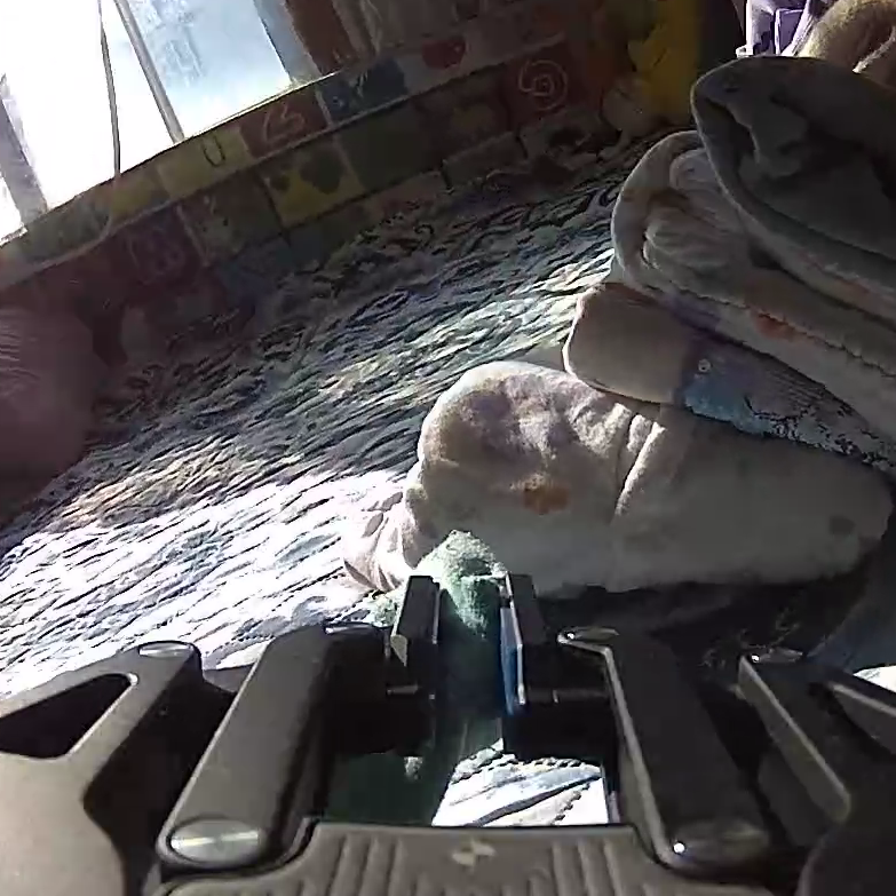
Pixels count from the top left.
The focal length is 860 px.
- is the white garment near (581, 484) thinner than 10 cm across
(yes/no)
- Yes.
